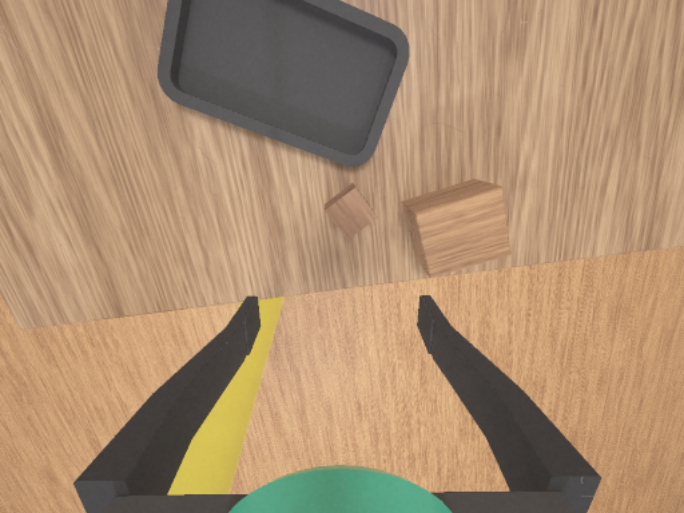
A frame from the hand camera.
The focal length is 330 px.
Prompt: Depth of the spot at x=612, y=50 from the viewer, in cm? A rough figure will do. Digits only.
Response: 21

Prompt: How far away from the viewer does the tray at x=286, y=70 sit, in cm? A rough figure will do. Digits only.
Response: 20

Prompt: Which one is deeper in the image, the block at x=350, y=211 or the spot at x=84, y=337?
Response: spot at x=84, y=337

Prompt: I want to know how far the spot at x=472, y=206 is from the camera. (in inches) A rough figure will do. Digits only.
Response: 8

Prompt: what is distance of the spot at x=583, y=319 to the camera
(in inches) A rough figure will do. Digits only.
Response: 50

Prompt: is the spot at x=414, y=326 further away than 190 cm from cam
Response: No.

